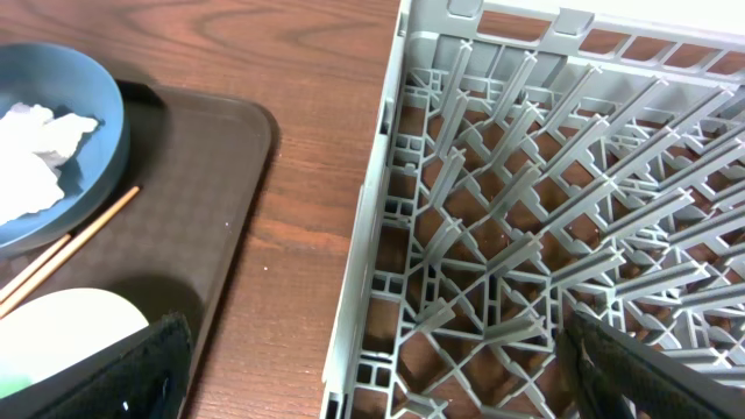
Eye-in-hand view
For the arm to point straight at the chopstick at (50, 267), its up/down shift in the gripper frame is 0.095 m down.
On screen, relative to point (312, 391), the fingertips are higher.
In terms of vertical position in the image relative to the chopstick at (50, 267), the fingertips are further down.
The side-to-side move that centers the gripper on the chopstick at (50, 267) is 0.254 m left.
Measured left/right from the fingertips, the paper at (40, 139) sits 0.282 m left.
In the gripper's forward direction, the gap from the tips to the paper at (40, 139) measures 0.241 m.
